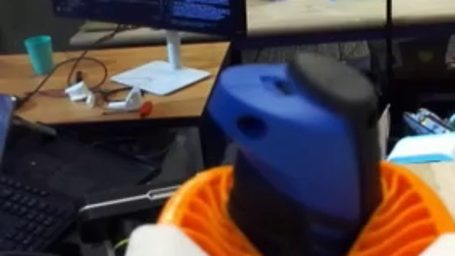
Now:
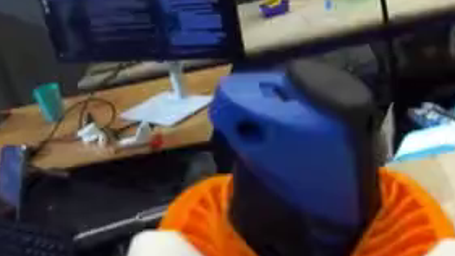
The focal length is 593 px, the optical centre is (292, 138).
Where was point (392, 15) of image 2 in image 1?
[396, 16]
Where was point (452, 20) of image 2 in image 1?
[453, 29]
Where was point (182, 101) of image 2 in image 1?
[176, 72]
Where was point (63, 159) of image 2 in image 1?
[49, 114]
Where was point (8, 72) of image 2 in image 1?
out of view
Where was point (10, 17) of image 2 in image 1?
out of view
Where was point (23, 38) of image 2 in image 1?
out of view
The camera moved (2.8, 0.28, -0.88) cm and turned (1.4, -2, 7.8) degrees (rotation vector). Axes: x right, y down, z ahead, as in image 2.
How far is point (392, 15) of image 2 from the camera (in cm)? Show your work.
Same point in image 1: (396, 16)
Lens distortion: small
Without the rotation = (396, 16) rotated by (-1.4, 2, -7.8) degrees = (400, 16)
Shift in x = 400 - 392 = 8 px, too small to triangulate
Estimated depth: about 213.0 cm
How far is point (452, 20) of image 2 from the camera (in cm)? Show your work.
Same point in image 1: (453, 29)
Lens distortion: small
Without the rotation = (453, 29) rotated by (-1.4, 2, -7.8) degrees = (459, 21)
Shift in x = 459 - 452 = 7 px, too small to triangulate
Estimated depth: about 211.8 cm
